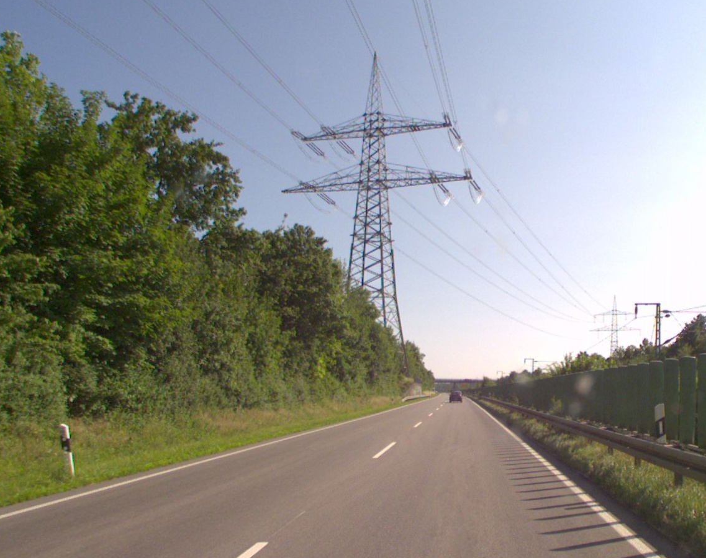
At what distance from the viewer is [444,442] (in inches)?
676

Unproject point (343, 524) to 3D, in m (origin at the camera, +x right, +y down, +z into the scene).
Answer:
(-0.11, 2.80, 6.76)

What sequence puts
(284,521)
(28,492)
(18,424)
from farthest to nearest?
(18,424)
(28,492)
(284,521)

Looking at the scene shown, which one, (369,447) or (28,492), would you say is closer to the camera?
(28,492)

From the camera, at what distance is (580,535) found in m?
5.67

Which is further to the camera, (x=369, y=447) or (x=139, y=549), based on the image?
(x=369, y=447)

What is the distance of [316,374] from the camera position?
4394cm

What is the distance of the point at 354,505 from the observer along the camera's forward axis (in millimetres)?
7870

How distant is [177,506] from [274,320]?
2519 centimetres

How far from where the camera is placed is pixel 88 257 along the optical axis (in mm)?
18144

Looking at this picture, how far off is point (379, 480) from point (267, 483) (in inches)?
73.8

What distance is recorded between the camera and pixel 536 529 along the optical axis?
232 inches

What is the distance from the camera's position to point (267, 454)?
15.4 metres

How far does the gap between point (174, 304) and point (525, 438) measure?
1259cm

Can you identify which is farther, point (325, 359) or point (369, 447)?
point (325, 359)

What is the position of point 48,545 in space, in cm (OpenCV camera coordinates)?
(-304, 270, 639)

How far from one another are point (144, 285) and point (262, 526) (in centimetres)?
1431

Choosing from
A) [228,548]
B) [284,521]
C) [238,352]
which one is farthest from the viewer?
[238,352]

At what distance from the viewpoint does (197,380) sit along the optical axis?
22873 millimetres

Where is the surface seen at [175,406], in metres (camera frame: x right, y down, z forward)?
(-5.74, 4.28, 20.99)

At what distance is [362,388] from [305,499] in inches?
2033

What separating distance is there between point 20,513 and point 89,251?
11.5 metres

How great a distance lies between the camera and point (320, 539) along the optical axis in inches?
235
